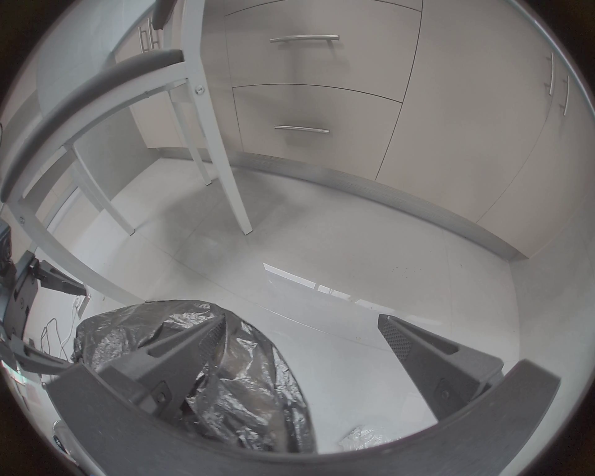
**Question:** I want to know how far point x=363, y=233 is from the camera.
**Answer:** roughly 18.0 inches

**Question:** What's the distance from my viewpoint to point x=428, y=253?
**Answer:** roughly 16.4 inches

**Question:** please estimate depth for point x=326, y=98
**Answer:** roughly 12.0 inches

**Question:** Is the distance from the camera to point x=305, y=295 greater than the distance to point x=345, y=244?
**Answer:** nope

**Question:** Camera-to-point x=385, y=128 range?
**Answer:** roughly 12.1 inches

